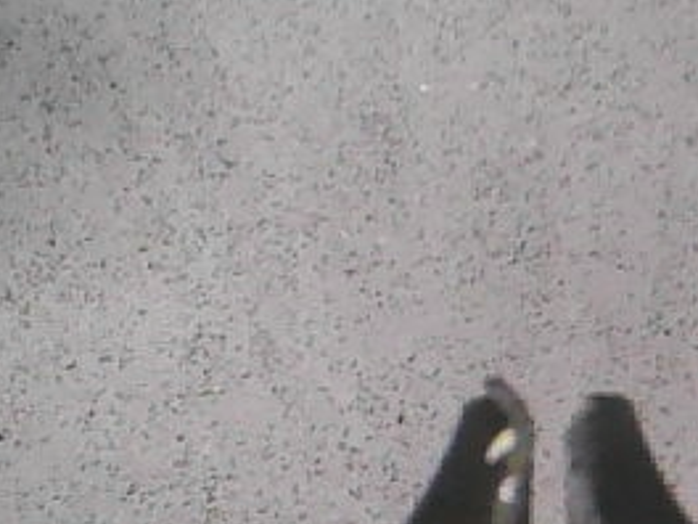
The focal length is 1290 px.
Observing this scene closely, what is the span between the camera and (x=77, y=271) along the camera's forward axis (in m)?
0.454

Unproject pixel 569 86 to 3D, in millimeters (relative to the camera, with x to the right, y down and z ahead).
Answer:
(81, -65, 471)

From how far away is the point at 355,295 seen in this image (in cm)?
43.5

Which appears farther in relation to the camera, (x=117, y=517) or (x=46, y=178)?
(x=46, y=178)

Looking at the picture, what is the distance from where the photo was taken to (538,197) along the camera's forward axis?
446mm

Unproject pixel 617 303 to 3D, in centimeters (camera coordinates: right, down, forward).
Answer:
(8.8, 1.4, 42.0)

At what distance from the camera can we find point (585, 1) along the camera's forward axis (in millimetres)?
493

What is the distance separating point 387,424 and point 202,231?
0.325ft

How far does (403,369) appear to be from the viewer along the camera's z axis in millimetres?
419

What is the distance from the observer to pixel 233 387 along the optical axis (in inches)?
16.66

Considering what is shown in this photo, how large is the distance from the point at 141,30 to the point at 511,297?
18.7 cm

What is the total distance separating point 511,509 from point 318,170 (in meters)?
0.376

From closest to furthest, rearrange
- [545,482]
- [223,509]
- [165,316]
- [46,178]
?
1. [545,482]
2. [223,509]
3. [165,316]
4. [46,178]

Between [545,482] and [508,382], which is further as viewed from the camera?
[508,382]

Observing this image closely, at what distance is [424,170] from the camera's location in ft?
1.505

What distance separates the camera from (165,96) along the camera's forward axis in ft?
1.615

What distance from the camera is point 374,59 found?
490 millimetres

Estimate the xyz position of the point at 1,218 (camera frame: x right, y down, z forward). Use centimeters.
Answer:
(-11.8, -1.6, 47.1)

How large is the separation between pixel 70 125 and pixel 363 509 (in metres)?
0.187

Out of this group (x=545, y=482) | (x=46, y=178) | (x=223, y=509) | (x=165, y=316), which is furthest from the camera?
(x=46, y=178)

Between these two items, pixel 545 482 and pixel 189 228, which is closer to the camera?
pixel 545 482

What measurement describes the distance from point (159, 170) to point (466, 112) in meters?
0.111

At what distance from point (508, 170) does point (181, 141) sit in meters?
0.119
